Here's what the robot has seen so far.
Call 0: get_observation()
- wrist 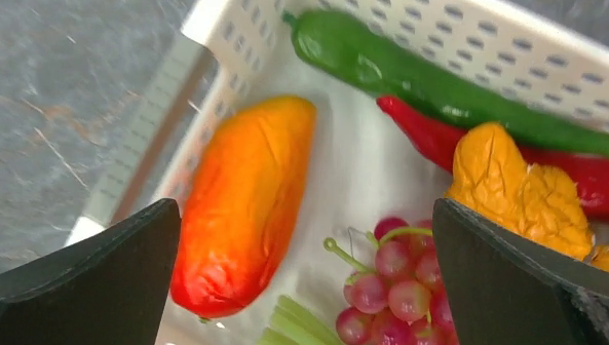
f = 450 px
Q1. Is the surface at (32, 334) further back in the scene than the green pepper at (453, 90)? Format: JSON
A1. {"answer": false}

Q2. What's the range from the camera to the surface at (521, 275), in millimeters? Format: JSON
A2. {"answer_mm": 87}

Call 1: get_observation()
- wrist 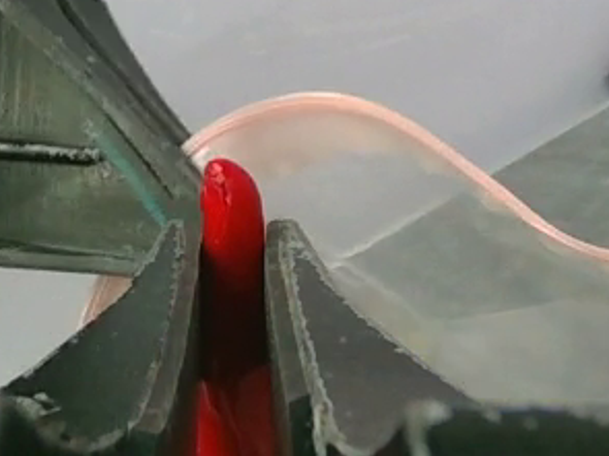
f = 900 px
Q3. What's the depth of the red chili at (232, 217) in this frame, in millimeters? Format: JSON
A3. {"answer_mm": 129}

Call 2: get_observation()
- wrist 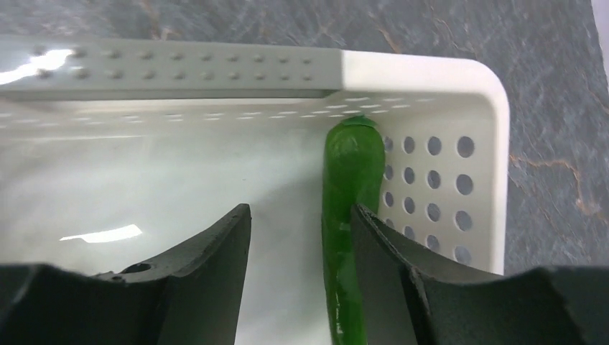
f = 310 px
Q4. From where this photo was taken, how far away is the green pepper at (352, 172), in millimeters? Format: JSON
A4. {"answer_mm": 146}

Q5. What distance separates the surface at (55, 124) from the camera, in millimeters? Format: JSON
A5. {"answer_mm": 125}

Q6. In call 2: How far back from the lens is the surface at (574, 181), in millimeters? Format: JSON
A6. {"answer_mm": 258}

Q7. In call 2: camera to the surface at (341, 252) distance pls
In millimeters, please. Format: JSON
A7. {"answer_mm": 155}

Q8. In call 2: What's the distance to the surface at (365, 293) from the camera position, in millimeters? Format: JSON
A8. {"answer_mm": 113}

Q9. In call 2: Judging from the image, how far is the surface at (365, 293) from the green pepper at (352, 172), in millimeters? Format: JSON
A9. {"answer_mm": 55}

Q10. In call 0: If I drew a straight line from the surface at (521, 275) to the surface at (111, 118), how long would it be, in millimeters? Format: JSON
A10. {"answer_mm": 237}

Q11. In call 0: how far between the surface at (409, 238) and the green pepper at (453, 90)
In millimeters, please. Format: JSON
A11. {"answer_mm": 77}

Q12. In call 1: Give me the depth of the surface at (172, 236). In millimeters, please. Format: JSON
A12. {"answer_mm": 132}

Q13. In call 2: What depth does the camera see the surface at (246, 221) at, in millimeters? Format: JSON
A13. {"answer_mm": 133}

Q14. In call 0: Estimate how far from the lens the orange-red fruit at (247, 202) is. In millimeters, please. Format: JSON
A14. {"answer_mm": 199}

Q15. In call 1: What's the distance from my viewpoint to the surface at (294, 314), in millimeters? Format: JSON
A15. {"answer_mm": 102}

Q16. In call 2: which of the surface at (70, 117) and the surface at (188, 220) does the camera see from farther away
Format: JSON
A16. {"answer": "surface at (188, 220)"}

